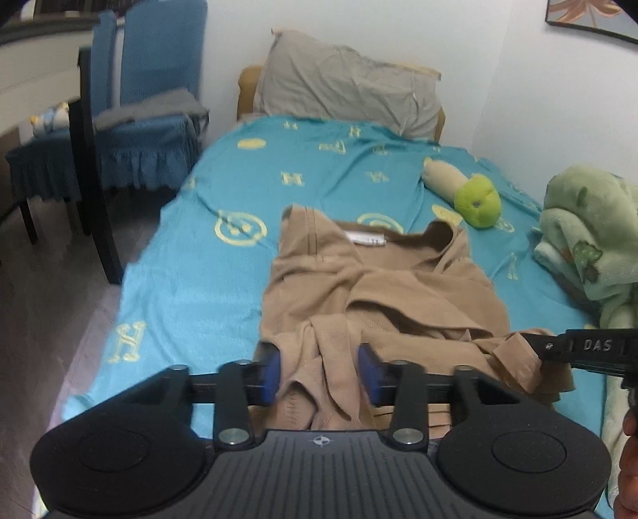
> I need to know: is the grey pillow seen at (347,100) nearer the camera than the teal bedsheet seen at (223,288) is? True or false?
False.
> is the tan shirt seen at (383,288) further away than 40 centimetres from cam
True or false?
False.
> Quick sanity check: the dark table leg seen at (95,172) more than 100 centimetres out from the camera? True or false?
False.
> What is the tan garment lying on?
The bed
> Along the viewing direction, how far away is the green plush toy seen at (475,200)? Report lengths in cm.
51.9
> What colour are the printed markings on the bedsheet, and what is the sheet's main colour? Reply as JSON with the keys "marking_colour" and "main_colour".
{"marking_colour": "yellow", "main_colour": "blue"}
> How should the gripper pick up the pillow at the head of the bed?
Pinch an edge or corner firmly, then lift
